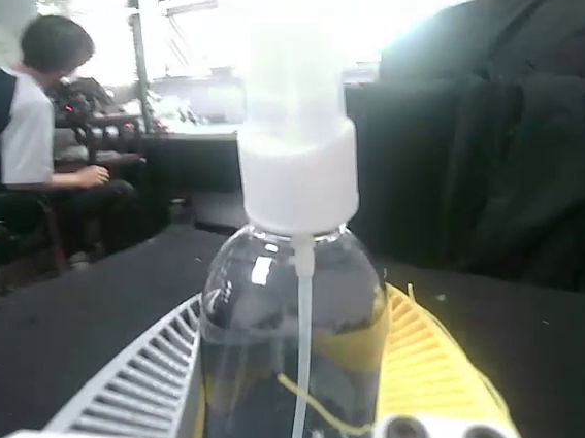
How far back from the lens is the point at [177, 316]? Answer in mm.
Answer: 106 mm
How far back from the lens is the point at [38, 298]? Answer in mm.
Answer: 431 mm
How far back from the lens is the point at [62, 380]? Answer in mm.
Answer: 313 mm
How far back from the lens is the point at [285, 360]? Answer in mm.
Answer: 93 mm
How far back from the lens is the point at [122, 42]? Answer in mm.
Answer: 2952 mm
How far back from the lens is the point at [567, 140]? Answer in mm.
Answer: 496 mm
